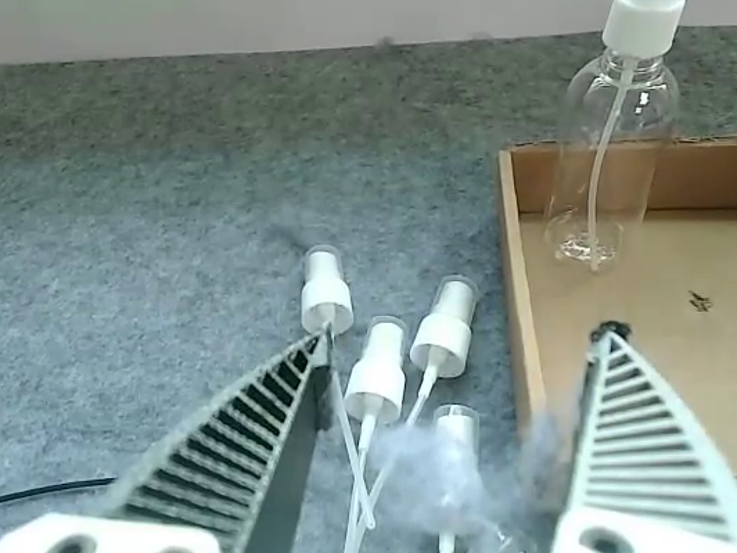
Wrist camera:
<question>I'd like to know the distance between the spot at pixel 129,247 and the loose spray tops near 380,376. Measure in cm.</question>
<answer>16.4 cm</answer>
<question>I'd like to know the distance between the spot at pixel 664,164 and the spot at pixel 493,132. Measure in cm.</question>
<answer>10.0 cm</answer>
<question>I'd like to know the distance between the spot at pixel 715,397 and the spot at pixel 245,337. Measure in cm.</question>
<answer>19.3 cm</answer>
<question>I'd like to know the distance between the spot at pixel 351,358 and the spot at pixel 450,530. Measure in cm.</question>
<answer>8.4 cm</answer>
